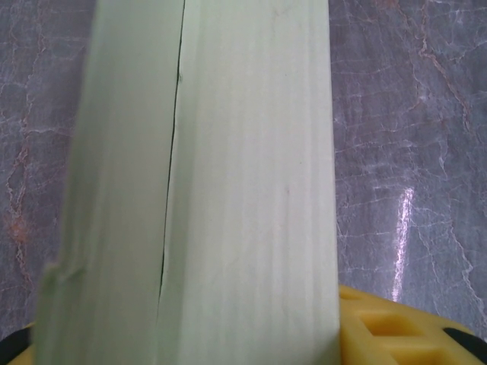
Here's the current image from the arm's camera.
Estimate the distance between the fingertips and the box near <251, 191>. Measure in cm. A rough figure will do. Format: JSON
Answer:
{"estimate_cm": 4}
